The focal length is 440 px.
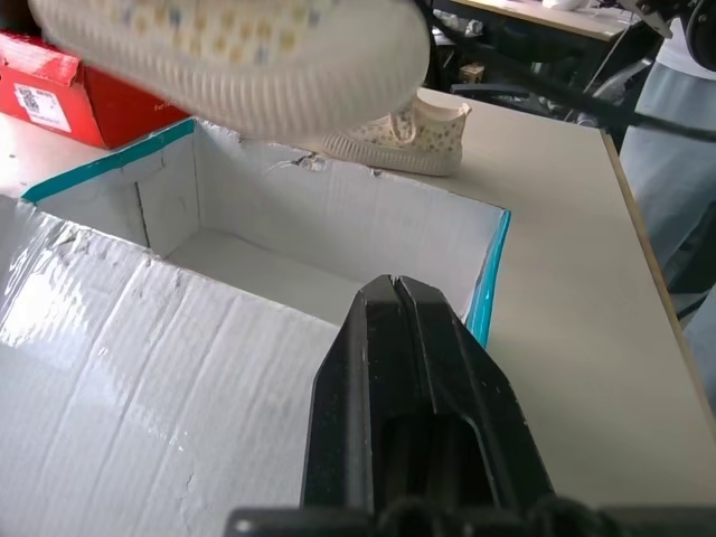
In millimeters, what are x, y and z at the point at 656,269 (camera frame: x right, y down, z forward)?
(261, -4, 380)

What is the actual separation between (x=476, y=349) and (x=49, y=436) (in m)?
0.16

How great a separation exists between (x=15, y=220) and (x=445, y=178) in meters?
0.38

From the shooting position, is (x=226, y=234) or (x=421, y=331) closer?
(x=421, y=331)

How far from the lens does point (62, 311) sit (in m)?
0.16

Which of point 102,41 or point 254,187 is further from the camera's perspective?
point 254,187

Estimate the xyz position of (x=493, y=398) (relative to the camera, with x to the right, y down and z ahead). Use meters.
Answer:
(0.019, 0.018, 0.061)

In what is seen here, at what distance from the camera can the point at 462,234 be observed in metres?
0.26

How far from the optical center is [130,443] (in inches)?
5.53

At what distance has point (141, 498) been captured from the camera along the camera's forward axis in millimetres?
136

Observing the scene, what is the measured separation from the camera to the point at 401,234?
0.902ft

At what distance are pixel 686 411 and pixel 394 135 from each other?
0.33 meters

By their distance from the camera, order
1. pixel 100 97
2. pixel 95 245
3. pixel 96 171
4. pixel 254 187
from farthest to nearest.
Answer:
pixel 100 97 > pixel 254 187 > pixel 96 171 > pixel 95 245

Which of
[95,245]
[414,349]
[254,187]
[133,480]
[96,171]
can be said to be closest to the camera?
[414,349]

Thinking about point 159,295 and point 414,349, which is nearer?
point 414,349

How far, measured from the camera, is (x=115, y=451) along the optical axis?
0.14 meters

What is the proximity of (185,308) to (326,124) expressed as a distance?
0.10 metres

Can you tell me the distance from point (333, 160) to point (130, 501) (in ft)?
0.66

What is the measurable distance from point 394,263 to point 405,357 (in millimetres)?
226

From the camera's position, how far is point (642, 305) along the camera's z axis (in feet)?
1.11

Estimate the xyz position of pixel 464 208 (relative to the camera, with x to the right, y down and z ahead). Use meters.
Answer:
(0.060, -0.036, 0.248)

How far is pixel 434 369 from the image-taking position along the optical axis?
0.06m

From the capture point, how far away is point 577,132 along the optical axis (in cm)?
67.2
